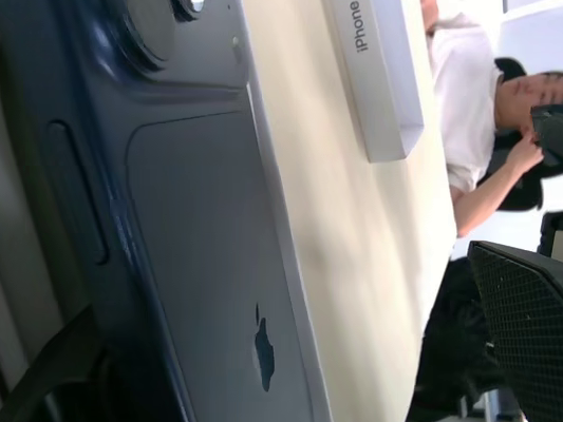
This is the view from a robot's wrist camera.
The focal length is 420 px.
Camera distance of pixel x=288, y=250? Tell me briefly.
Pixel x=288, y=250 sits about 6 inches away.

State how much farther from the camera pixel x=289, y=101 is than pixel x=554, y=376. Tell me briefly.
Approximately 5 inches.

What depth would a depth sensor at the camera report for pixel x=177, y=222? Tell me briefly.
Roughly 3 inches.

What is the Euclidean distance between pixel x=554, y=376 and pixel x=177, y=222? Tell me briefly.
They're about 3 inches apart.

Give me the depth of pixel x=310, y=0. Tell me briefly.
8 inches.

